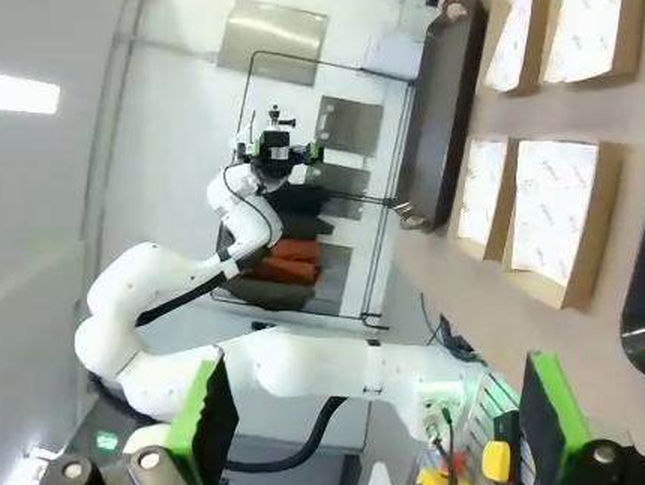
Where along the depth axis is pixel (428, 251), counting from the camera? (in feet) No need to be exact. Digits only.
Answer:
3
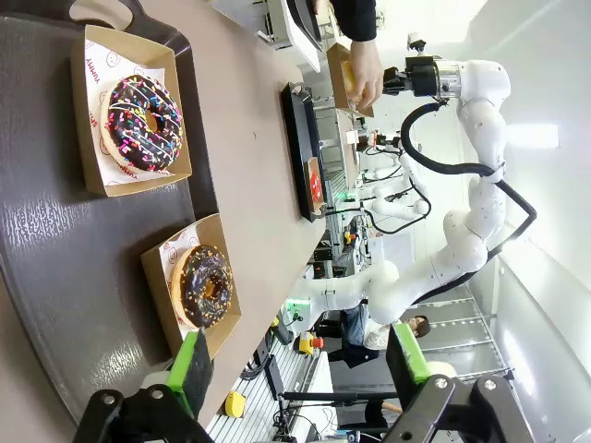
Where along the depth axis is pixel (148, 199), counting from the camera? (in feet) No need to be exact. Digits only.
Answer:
1
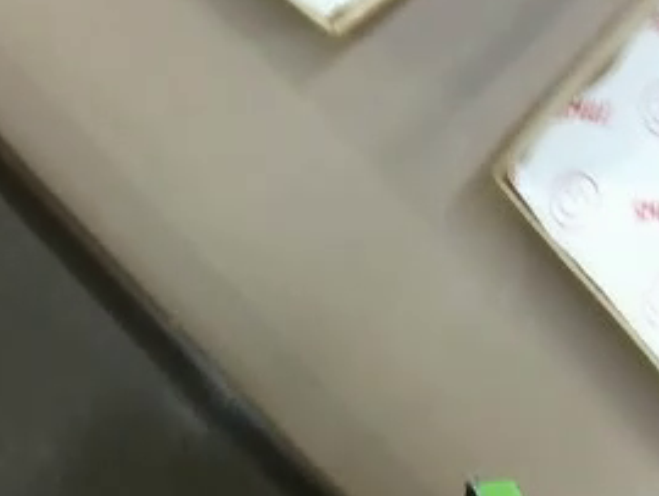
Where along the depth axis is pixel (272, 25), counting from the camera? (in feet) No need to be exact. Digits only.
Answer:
1
